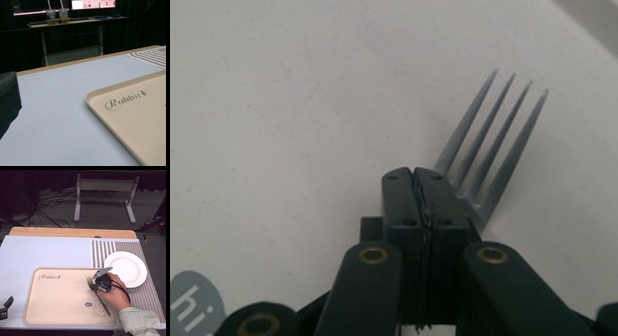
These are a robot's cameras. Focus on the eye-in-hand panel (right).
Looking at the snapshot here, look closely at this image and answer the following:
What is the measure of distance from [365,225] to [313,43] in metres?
0.092

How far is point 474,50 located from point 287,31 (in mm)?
78

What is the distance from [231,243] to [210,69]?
0.239 feet

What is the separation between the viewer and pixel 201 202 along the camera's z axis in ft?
0.405

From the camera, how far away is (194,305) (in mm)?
111

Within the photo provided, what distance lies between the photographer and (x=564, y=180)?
4.97 inches

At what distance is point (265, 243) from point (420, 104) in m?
0.075

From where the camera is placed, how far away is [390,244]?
0.075 metres

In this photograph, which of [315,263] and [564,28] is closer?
[315,263]

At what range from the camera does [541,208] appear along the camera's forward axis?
0.402 ft

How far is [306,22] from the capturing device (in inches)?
5.95

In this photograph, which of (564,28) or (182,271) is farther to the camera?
(564,28)

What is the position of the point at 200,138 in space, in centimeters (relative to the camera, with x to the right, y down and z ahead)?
(-7.3, -1.1, 13.2)

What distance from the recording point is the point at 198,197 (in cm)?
12.4

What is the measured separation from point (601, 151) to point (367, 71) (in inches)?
3.59

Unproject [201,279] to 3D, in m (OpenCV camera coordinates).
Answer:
(-0.063, 0.037, 0.114)

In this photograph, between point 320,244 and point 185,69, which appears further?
point 185,69

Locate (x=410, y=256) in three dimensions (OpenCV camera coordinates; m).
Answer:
(0.004, 0.019, 0.077)

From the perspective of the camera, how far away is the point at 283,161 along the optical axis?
0.129 metres

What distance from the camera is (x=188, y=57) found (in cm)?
14.5

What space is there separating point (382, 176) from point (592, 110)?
0.082 m
